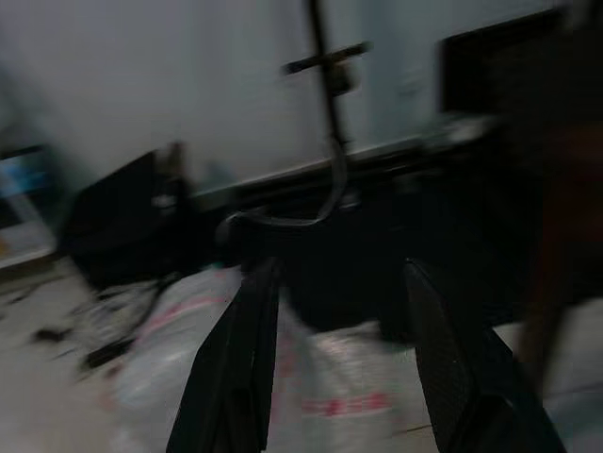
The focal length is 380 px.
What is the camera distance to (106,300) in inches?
52.66

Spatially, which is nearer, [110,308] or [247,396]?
[247,396]

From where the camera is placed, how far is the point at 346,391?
0.890m

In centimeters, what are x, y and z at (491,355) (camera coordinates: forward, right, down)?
(7.2, 3.6, 2.5)

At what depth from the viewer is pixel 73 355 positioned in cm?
119.4

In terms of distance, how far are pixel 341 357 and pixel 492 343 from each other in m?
0.911

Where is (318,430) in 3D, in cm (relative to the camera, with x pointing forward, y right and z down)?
(84.9, 3.9, 45.6)

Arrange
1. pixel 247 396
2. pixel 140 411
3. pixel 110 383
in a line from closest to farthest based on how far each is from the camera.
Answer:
1. pixel 247 396
2. pixel 140 411
3. pixel 110 383

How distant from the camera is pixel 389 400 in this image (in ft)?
2.814

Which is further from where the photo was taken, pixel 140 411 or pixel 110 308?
pixel 110 308

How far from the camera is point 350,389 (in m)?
0.890

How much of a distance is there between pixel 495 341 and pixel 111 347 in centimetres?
131.1

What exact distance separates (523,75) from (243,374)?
1333 millimetres

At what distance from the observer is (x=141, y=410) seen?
72.1 cm

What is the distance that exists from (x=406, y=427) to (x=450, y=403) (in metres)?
0.870

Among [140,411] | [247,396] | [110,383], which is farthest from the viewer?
[110,383]

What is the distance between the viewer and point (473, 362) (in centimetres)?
7.1

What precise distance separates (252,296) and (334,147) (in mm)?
1228

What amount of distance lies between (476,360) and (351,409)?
88.7cm

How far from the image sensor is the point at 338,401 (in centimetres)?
88.1

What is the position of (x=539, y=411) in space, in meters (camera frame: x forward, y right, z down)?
(0.064, 0.039, 0.031)

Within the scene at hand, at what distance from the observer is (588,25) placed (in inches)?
43.83

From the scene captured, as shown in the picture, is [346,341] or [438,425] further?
[346,341]
